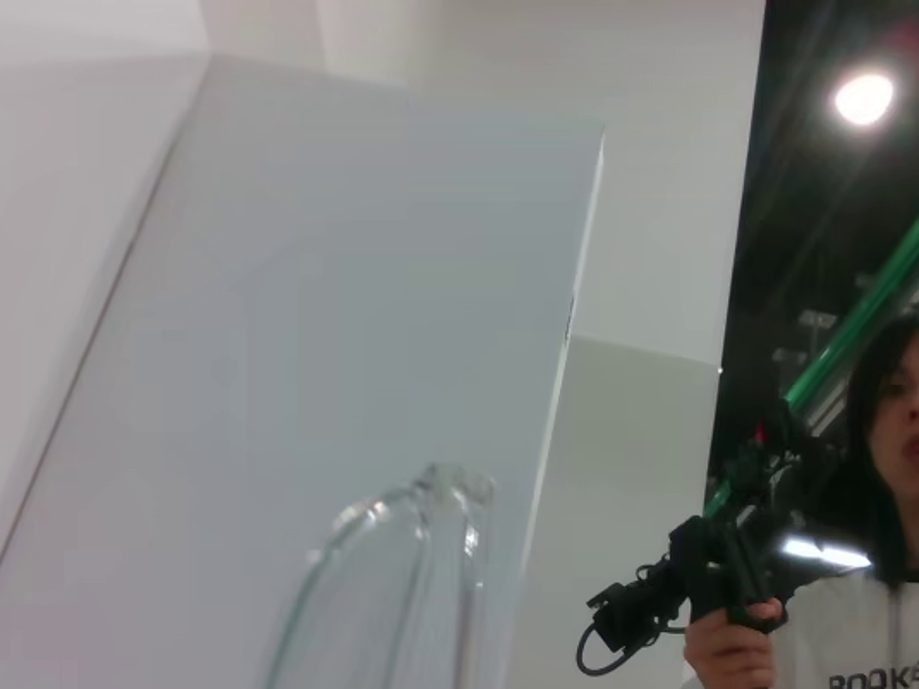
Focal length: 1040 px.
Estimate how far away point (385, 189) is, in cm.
97.2
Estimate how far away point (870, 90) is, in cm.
340.0
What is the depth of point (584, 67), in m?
2.324
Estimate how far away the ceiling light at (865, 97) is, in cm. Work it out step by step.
Physical size ≈ 15.1 cm
Opposite edges: (849, 81), (882, 114)
Size in the image = √((882 − 849)² + (114 − 81)²) = 47 px
Distance from the camera = focal length × physical size ÷ size in the image = 1040 × 15.1 ÷ 47 = 334.1 cm
